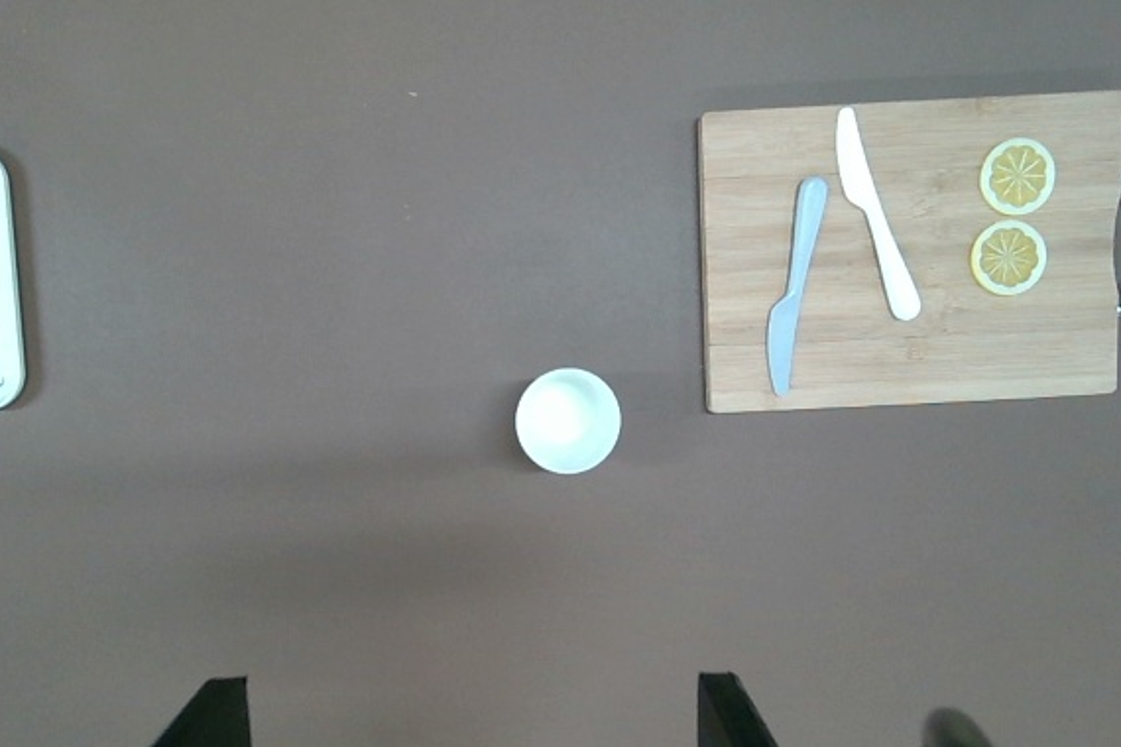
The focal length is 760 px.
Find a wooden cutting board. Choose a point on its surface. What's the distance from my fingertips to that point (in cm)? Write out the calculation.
Where the fingertips would meet: pixel (473, 687), depth: about 16.4 cm
Wooden cutting board: pixel (1041, 343), depth: about 61.5 cm
Forward = object depth - fingertip depth = 61.5 - 16.4 = 45.1 cm
Right of the fingertips: about 43.3 cm
Down from the fingertips: about -11.4 cm
Straight-line distance = sqrt(forward^2 + right^2 + down^2) = sqrt(45.1^2 + 43.3^2 + (-11.4)^2) = 63.6 cm
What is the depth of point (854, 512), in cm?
64.0
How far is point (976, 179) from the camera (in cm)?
60.4
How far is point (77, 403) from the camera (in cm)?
64.3
